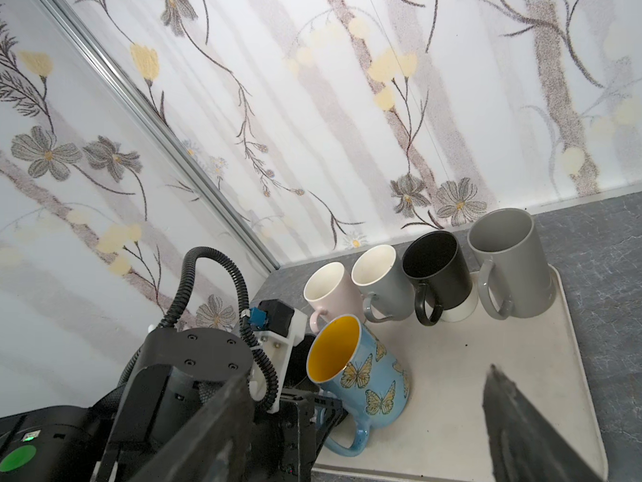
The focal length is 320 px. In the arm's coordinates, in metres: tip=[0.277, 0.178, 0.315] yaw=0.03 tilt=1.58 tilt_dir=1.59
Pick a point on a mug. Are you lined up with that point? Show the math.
Mug: pixel (366, 370)
Where the gripper would land if lowered vertically: below the image
Gap right in the image: about -0.112 m
Gap up in the image: about 0.197 m
Image right, in the arm's axes = (cos(yaw), sin(yaw)) = (cos(0.03), sin(0.03)) = (1.000, 0.030)
Image up, in the arm's axes = (-sin(yaw), cos(yaw)) = (-0.030, 1.000)
Move = gap right * image right + gap up * image up = -0.112 * (1.000, 0.030) + 0.197 * (-0.030, 1.000) = (-0.118, 0.194) m
Target = tip + move = (0.277, 0.178) + (-0.118, 0.194) = (0.159, 0.372) m
Length of the move = sqrt((-0.118)^2 + 0.194^2) = 0.227 m
Lined up (within 0.02 m)? 0.227 >= 0.02, so no
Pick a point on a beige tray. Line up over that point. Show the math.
Beige tray: pixel (465, 405)
Where the gripper would land if lowered vertically: below the image
Gap right in the image: about -0.034 m
Gap up in the image: about 0.188 m
Image right, in the arm's axes = (cos(yaw), sin(yaw)) = (cos(0.03), sin(0.03)) = (1.000, 0.030)
Image up, in the arm's axes = (-sin(yaw), cos(yaw)) = (-0.030, 1.000)
Move = gap right * image right + gap up * image up = -0.034 * (1.000, 0.030) + 0.188 * (-0.030, 1.000) = (-0.040, 0.187) m
Target = tip + move = (0.277, 0.178) + (-0.040, 0.187) = (0.237, 0.365) m
Length of the move = sqrt((-0.040)^2 + 0.187^2) = 0.191 m
Lined up before moving (within 0.02 m)? 0.191 >= 0.02, so no
